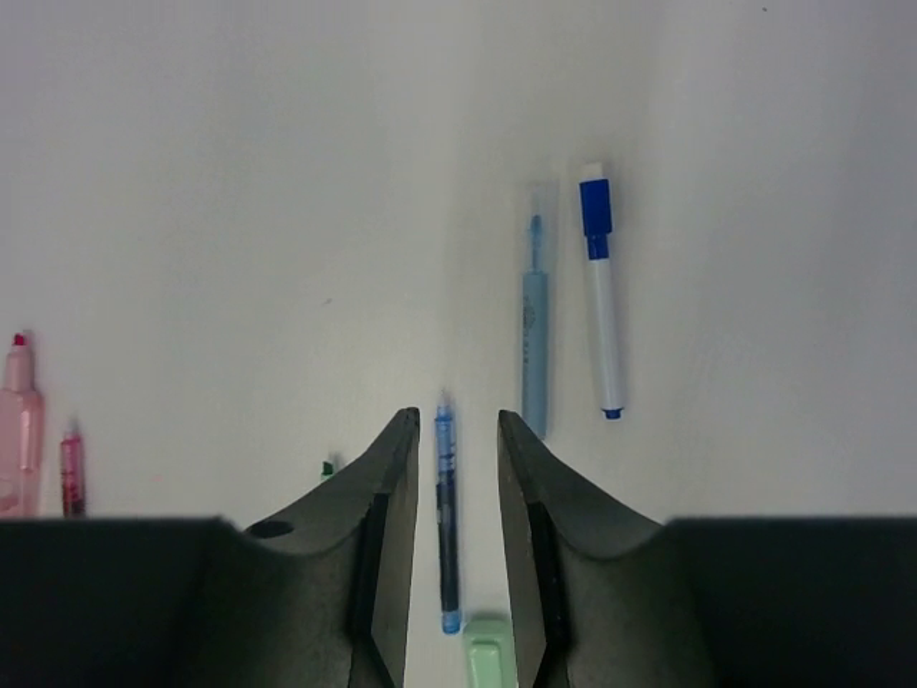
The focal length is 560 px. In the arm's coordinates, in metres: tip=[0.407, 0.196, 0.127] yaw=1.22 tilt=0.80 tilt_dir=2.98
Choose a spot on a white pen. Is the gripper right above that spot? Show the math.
White pen: pixel (601, 285)
Going straight down, the gripper lands at: (509, 369)
Offset right in the image ≈ 0.041 m
Offset up in the image ≈ 0.039 m
Image right, in the arm's axes = (cos(yaw), sin(yaw)) = (cos(1.22), sin(1.22)) = (0.344, 0.939)
Image up, in the arm's axes = (-sin(yaw), cos(yaw)) = (-0.939, 0.344)
Move = offset right × image right + offset up × image up = 0.041 × (0.344, 0.939) + 0.039 × (-0.939, 0.344) = (-0.023, 0.052) m
New position = tip + move = (0.407, 0.196) + (-0.023, 0.052) = (0.384, 0.248) m
Distance to move = √((-0.023)² + 0.052²) = 0.057 m
Lined up (within 0.02 m)? 0.057 ≥ 0.02, so no
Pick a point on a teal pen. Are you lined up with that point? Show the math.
Teal pen: pixel (535, 323)
Going straight down, the gripper lands at: (509, 369)
Offset right in the image ≈ 0.012 m
Offset up in the image ≈ 0.022 m
Image right, in the arm's axes = (cos(yaw), sin(yaw)) = (cos(1.22), sin(1.22)) = (0.344, 0.939)
Image up, in the arm's axes = (-sin(yaw), cos(yaw)) = (-0.939, 0.344)
Move = offset right × image right + offset up × image up = 0.012 × (0.344, 0.939) + 0.022 × (-0.939, 0.344) = (-0.017, 0.019) m
New position = tip + move = (0.407, 0.196) + (-0.017, 0.019) = (0.390, 0.215) m
Distance to move = √((-0.017)² + 0.019²) = 0.025 m
Lined up (within 0.02 m)? 0.025 ≥ 0.02, so no
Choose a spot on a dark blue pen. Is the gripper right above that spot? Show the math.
Dark blue pen: pixel (446, 516)
Going straight down, the gripper lands at: (509, 369)
Offset right in the image ≈ -0.030 m
Offset up in the image ≈ -0.072 m
Image right, in the arm's axes = (cos(yaw), sin(yaw)) = (cos(1.22), sin(1.22)) = (0.344, 0.939)
Image up, in the arm's axes = (-sin(yaw), cos(yaw)) = (-0.939, 0.344)
Move = offset right × image right + offset up × image up = -0.030 × (0.344, 0.939) + (-0.072) × (-0.939, 0.344) = (0.057, -0.053) m
New position = tip + move = (0.407, 0.196) + (0.057, -0.053) = (0.464, 0.143) m
Distance to move = √(0.057² + (-0.053)²) = 0.078 m
Lined up (within 0.02 m)? 0.078 ≥ 0.02, so no
